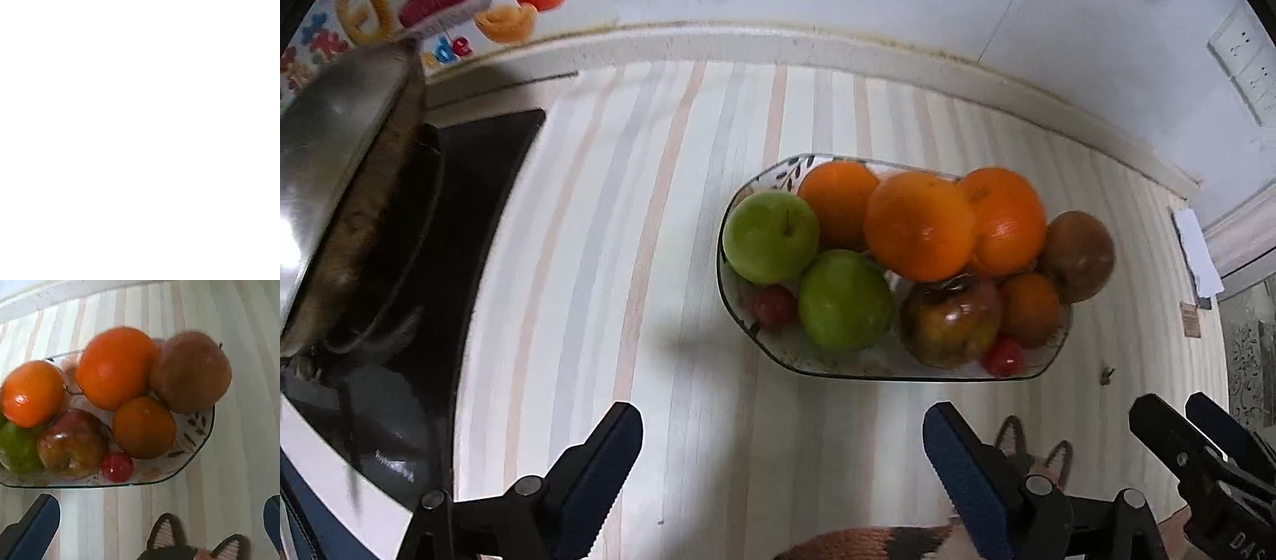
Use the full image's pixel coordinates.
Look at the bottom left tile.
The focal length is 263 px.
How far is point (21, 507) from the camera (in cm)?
25.8
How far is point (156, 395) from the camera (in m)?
0.215
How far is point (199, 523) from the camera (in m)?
0.225
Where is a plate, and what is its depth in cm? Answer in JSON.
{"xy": [196, 441], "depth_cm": 23.0}
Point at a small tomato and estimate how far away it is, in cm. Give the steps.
Pixel: (116, 467)
Endpoints: (101, 467), (133, 467)
Size in pixels = 133 - 101 = 32 px
Actual size ≈ 2.7 cm
Distance from the camera = focal length × actual size / size in pixels = 263 × 2.7 / 32 = 22.2 cm
